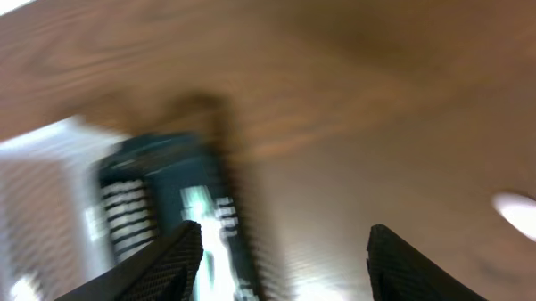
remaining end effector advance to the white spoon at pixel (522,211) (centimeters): 17.6
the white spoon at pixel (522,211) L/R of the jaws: right
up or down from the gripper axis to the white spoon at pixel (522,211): down
